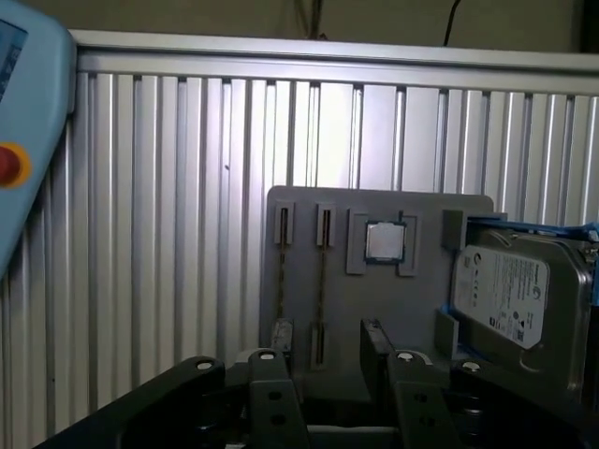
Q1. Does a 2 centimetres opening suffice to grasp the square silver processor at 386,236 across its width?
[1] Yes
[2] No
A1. [2]

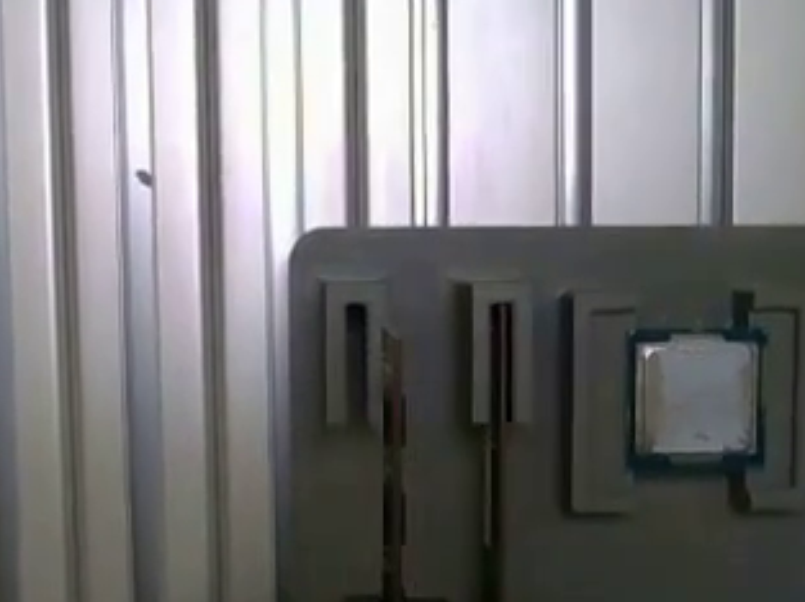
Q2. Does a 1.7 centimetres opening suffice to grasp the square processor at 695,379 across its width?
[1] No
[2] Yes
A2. [1]

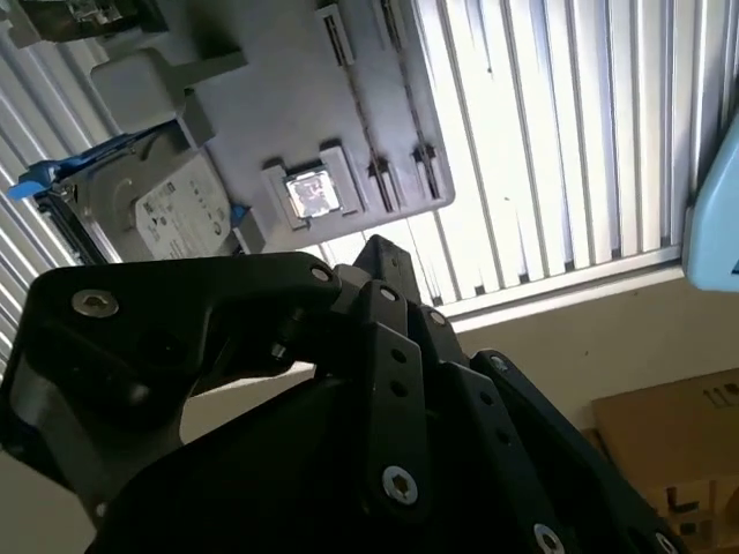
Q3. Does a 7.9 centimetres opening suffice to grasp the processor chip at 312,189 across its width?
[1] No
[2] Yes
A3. [2]

